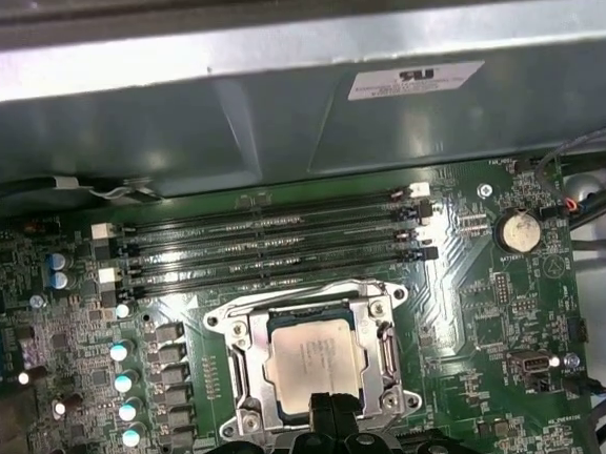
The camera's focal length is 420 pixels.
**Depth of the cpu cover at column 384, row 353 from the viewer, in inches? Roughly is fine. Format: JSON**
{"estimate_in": 8}

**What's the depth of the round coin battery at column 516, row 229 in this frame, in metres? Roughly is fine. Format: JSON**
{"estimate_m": 0.21}

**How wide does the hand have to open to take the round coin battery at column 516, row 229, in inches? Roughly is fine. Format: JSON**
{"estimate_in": 1}

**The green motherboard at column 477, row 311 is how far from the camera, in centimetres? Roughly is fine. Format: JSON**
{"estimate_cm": 22}

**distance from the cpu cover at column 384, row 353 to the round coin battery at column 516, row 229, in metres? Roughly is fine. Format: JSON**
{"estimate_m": 0.09}

